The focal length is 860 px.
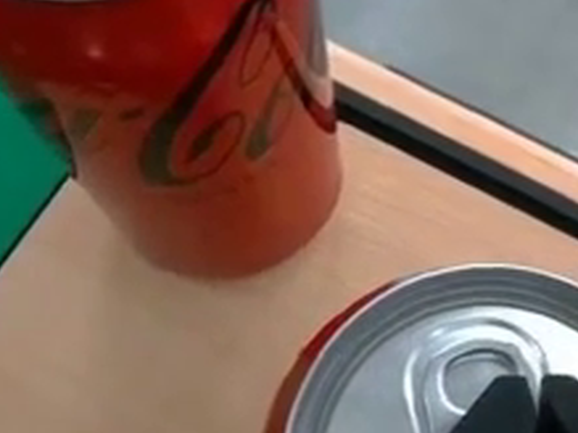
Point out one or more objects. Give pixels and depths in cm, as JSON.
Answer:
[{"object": "upright can", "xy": [418, 378], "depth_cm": 10.7}]

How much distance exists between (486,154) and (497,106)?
100.5cm

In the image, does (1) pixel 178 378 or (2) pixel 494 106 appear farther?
(2) pixel 494 106

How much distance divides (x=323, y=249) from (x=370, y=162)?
0.097 feet

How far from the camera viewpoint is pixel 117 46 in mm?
141

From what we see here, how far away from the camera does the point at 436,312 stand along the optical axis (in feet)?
0.366

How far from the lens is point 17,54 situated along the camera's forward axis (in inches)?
5.77

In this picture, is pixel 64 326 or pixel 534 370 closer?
pixel 534 370

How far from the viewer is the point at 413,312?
0.111 m

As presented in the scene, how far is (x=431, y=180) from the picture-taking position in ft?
0.809

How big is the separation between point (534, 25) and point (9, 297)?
45.62 inches

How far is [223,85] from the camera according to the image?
0.504ft

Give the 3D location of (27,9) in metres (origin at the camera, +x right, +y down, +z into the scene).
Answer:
(-0.037, -0.030, 0.140)

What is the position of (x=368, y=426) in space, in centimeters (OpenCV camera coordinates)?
(1.0, 2.6, 10.6)

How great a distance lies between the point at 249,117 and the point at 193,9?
0.031 metres

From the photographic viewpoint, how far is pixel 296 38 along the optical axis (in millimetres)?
162

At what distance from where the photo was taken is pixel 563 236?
0.773 ft

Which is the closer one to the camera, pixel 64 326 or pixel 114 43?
pixel 114 43
